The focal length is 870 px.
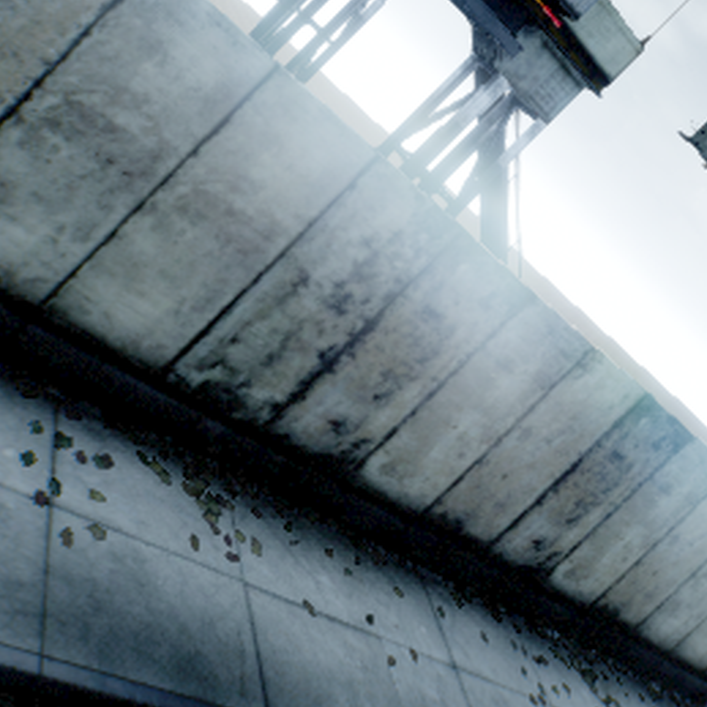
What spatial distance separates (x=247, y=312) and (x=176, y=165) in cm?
161

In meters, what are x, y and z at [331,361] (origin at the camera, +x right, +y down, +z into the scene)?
(-0.16, 0.04, 9.12)

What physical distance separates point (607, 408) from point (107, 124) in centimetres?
649

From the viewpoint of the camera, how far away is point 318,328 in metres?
8.85

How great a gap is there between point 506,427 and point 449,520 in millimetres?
1429

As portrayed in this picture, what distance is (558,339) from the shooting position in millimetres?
9690

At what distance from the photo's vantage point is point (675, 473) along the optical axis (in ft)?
38.0

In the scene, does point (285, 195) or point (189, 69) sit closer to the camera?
point (189, 69)

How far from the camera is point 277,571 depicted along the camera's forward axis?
29.0 feet

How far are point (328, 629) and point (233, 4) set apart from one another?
39603mm

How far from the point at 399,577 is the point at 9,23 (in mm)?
6980

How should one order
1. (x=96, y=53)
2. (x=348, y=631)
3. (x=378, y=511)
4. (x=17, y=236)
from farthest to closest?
(x=378, y=511)
(x=348, y=631)
(x=17, y=236)
(x=96, y=53)

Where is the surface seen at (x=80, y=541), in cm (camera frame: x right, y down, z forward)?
(-193, 134, 728)

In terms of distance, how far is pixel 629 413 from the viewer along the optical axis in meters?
10.7

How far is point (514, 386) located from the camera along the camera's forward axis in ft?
32.5

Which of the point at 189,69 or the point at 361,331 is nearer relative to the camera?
the point at 189,69

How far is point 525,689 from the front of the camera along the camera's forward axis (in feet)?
35.3

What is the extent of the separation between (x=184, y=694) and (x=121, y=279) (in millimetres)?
3363

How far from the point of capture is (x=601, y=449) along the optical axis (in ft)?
35.8

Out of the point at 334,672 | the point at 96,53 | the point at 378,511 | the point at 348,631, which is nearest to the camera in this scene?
the point at 96,53

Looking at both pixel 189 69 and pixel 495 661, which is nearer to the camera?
pixel 189 69

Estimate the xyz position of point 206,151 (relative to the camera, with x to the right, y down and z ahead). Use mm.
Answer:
(-1187, -1724, 7561)

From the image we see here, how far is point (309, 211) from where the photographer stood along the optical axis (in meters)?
8.09
